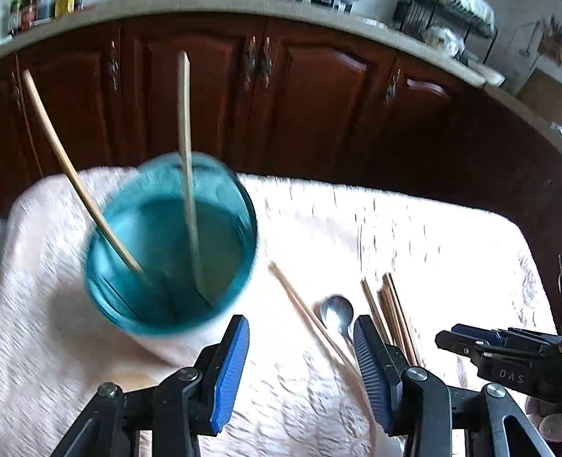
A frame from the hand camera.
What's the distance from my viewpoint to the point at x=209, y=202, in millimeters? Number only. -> 204
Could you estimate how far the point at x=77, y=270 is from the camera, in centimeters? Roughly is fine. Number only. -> 24
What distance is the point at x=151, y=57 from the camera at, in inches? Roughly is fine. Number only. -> 24
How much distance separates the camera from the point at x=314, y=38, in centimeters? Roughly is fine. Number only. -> 63
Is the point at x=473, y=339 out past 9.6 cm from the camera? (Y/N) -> Y.
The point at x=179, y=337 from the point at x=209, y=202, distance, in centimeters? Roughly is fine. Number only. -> 10
